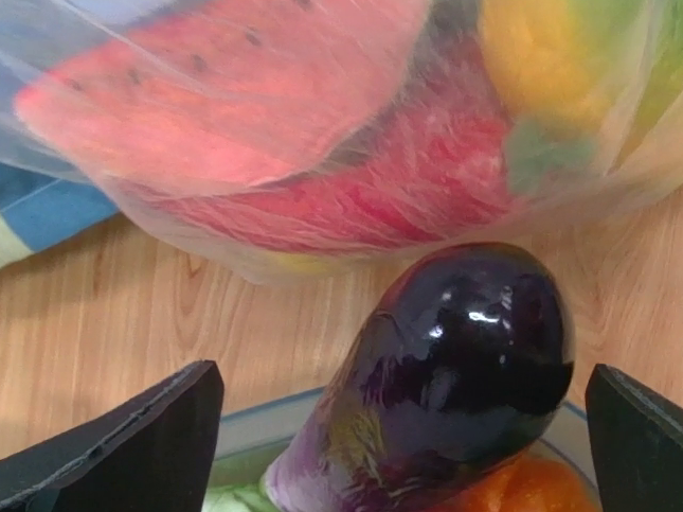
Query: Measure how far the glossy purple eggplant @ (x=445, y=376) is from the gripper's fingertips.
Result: Roughly 24 millimetres.
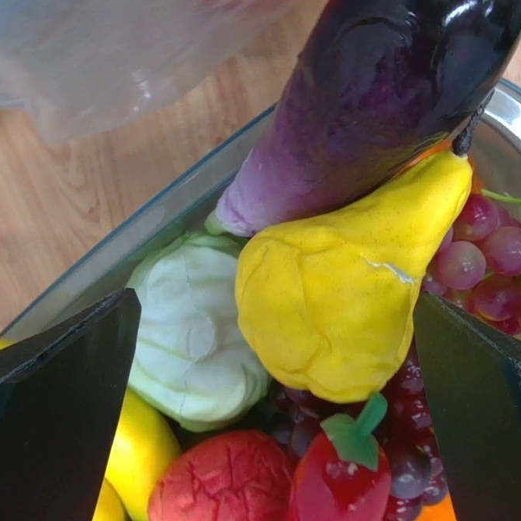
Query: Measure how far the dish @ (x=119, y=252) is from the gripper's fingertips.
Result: Roughly 111 millimetres.
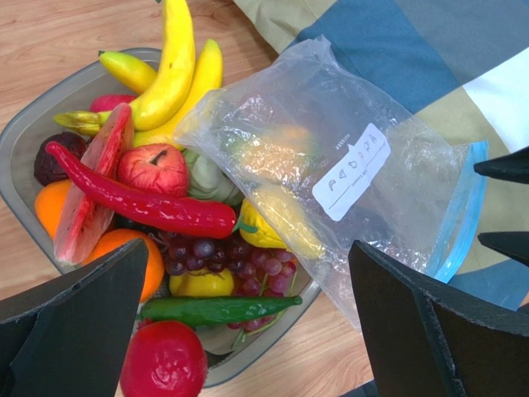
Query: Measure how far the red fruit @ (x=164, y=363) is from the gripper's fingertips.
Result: Roughly 189 millimetres.
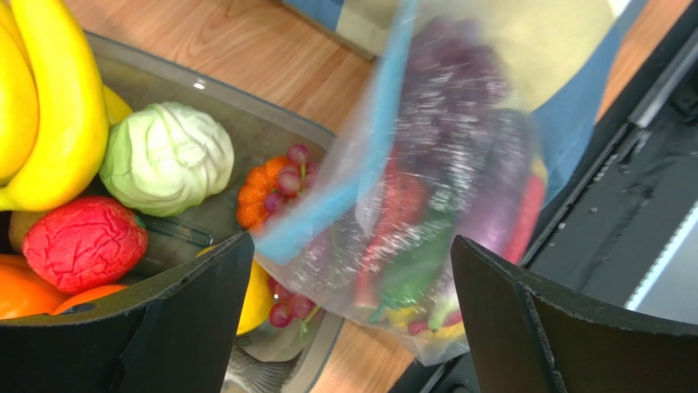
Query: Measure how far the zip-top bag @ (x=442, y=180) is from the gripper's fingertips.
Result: Roughly 112 millimetres.
